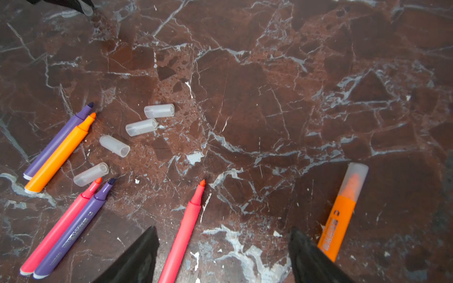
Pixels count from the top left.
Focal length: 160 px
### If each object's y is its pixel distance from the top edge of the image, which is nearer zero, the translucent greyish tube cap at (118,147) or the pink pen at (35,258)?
The translucent greyish tube cap

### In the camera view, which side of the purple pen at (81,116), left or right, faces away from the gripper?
Left

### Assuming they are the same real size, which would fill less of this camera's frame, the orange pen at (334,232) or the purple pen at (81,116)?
The purple pen

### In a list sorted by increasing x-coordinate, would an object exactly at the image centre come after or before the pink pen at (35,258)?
After

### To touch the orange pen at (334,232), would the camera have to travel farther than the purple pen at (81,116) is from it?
No

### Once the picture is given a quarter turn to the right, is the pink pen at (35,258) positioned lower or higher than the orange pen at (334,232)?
Higher

